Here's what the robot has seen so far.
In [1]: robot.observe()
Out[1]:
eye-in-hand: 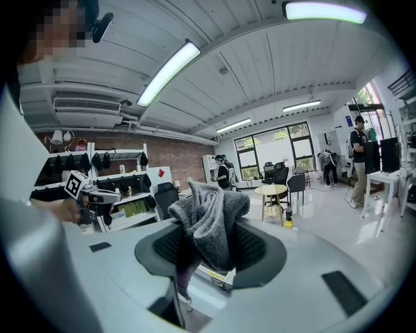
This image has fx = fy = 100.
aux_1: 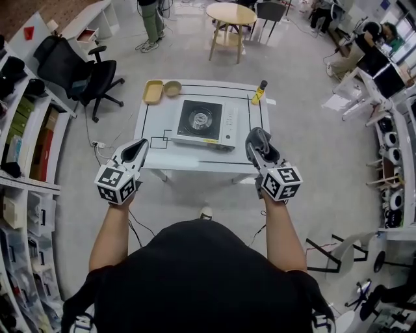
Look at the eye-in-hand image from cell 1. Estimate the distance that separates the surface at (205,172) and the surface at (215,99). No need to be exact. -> 3.0 m
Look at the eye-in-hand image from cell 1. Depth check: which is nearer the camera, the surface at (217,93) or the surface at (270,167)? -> The surface at (217,93)
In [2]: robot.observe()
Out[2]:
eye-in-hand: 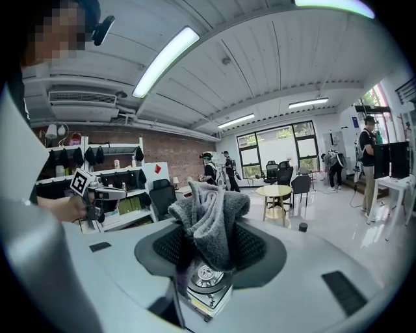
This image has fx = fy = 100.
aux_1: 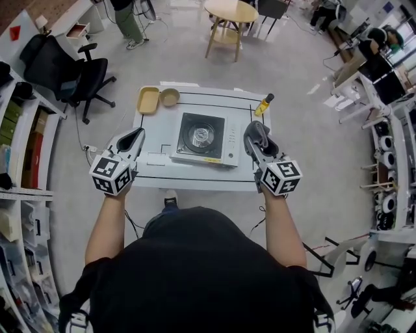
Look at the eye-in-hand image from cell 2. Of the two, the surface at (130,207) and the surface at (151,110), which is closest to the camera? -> The surface at (130,207)
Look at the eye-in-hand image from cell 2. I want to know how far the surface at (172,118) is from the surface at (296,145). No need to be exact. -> 5.0 m
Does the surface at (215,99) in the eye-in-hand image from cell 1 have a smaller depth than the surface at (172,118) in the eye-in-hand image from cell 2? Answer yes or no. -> Yes
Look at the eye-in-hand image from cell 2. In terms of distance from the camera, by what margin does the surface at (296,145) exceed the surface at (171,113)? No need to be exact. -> 0.8 m
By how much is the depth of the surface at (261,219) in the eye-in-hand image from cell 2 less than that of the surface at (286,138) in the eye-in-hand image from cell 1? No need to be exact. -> 1.8 m
